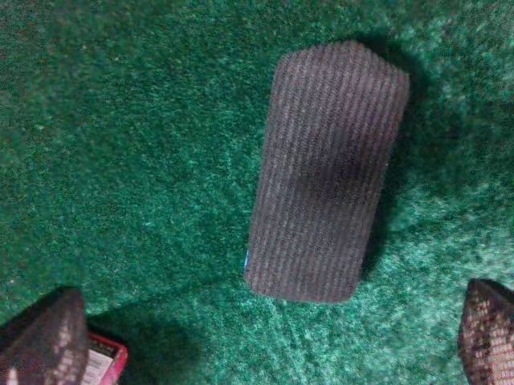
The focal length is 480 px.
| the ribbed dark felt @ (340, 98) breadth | 2 in |
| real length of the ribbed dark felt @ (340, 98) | 5 in |
